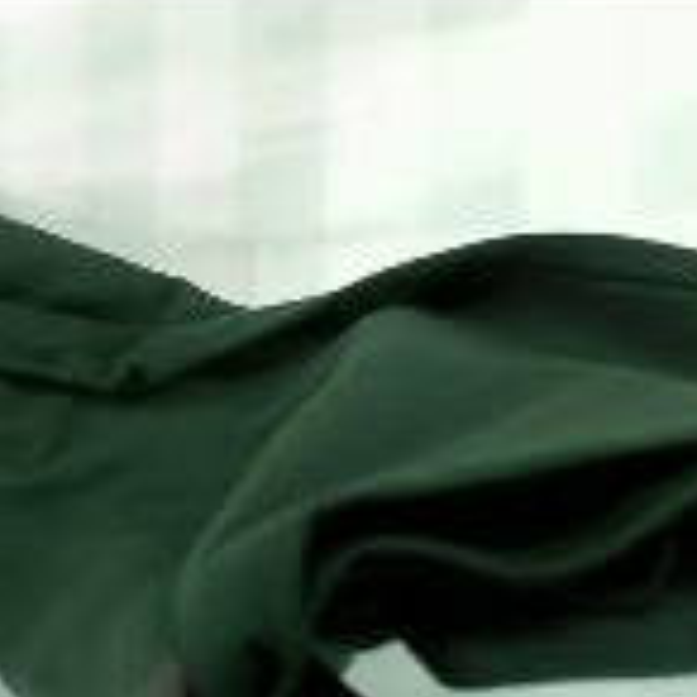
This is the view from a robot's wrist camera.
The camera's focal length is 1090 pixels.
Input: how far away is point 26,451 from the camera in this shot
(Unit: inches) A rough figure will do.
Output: Roughly 18 inches from the viewpoint.
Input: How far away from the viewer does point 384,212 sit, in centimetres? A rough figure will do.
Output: 44 centimetres or so.
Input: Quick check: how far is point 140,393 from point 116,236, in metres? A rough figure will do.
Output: I'd say 0.08 metres.
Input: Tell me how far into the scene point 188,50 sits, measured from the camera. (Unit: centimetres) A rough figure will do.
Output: The camera is 48 centimetres from point 188,50.
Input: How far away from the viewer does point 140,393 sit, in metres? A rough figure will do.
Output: About 0.44 metres from the camera.
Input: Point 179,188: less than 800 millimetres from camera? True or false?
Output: True.
